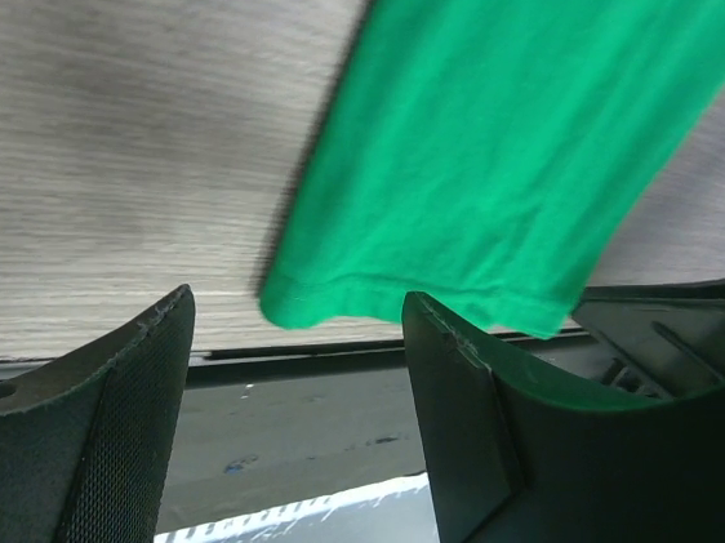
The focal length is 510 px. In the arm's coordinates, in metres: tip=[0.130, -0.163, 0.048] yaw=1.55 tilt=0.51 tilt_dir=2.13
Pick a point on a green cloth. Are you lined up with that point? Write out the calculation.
Green cloth: at (534, 66)
Spot straight below the gripper: (255, 230)
Error right in the image ~ 0.109 m
Error up in the image ~ 0.046 m
Image right, in the arm's axes = (cos(yaw), sin(yaw)) = (cos(1.55), sin(1.55)) = (0.021, 1.000)
Image up, in the arm's axes = (-sin(yaw), cos(yaw)) = (-1.000, 0.021)
Move = error right * image right + error up * image up = 0.109 * (0.021, 1.000) + 0.046 * (-1.000, 0.021) = (-0.044, 0.110) m
Goal = tip + move = (0.130, -0.163) + (-0.044, 0.110) = (0.086, -0.053) m
Length of the move = sqrt((-0.044)**2 + 0.110**2) = 0.118 m
Lined up (within 0.02 m)? 0.118 >= 0.02, so no
